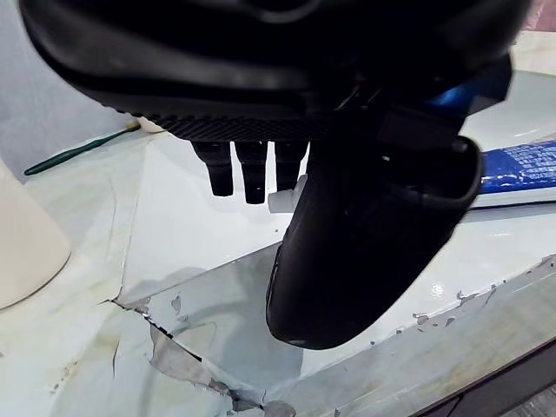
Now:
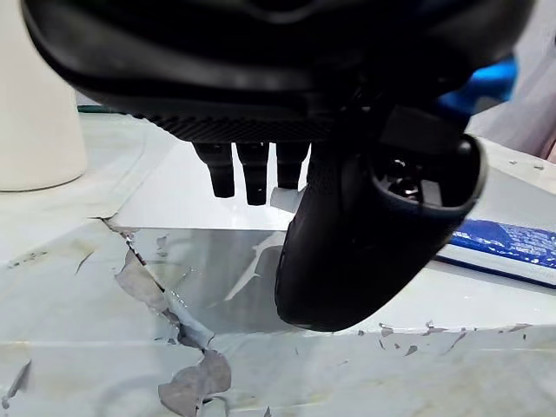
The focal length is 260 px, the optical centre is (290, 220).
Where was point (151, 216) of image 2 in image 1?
[155, 277]
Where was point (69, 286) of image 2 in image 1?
[114, 391]
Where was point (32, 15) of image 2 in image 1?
on the gripper
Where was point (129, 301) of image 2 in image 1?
[174, 385]
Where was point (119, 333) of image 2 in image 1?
out of view
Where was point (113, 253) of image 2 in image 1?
[137, 336]
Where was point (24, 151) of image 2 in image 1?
[4, 263]
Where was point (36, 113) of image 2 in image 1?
out of view
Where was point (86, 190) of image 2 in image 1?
[82, 271]
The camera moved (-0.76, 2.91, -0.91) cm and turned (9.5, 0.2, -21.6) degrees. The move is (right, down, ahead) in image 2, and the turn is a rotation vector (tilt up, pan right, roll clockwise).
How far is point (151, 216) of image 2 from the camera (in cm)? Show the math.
Same point in image 1: (155, 277)
Lens distortion: small
Without the rotation = (155, 277) rotated by (-9.5, -0.2, 21.6) degrees = (129, 266)
Shift in y = 266 - 216 = 50 px
Pixels from centre = 266 - 220 = 46 px
Depth = (focal length × move down - pixels from centre × move ahead) / shift = (260 × 2.91 - 46 × (-0.91)) / 50 = (756.6 - (-41.86)) / 50 = 798.46 / 50 = 16.0 cm
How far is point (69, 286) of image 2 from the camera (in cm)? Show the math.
Same point in image 1: (114, 391)
Lens distortion: small
Without the rotation = (114, 391) rotated by (-9.5, -0.2, 21.6) degrees = (28, 369)
Shift in y = 369 - 286 = 83 px
Pixels from centre = 369 - 220 = 149 px
Depth = (focal length × move down - pixels from centre × move ahead) / shift = (260 × 2.91 - 149 × (-0.91)) / 83 = (756.6 - (-135.59)) / 83 = 892.19 / 83 = 10.7 cm
